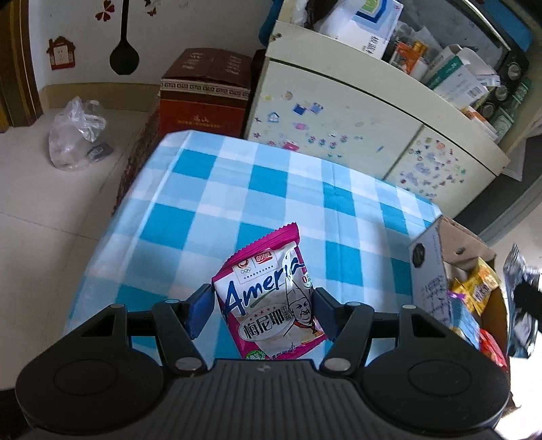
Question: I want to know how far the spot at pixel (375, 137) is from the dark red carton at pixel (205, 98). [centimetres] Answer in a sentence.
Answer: The distance from the spot at pixel (375, 137) to the dark red carton at pixel (205, 98) is 36.9 centimeters.

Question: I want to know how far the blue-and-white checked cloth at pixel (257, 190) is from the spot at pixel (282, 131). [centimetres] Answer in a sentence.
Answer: The distance from the blue-and-white checked cloth at pixel (257, 190) to the spot at pixel (282, 131) is 11.5 centimeters.

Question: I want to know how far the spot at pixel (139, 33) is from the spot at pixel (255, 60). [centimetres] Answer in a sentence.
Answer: The distance from the spot at pixel (139, 33) to the spot at pixel (255, 60) is 41.7 centimeters.

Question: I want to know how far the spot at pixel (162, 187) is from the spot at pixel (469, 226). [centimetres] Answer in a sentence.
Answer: The distance from the spot at pixel (162, 187) to the spot at pixel (469, 226) is 69.8 centimeters.

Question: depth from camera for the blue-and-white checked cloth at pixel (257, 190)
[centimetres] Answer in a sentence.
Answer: From the lens, the blue-and-white checked cloth at pixel (257, 190) is about 33.5 centimeters away.

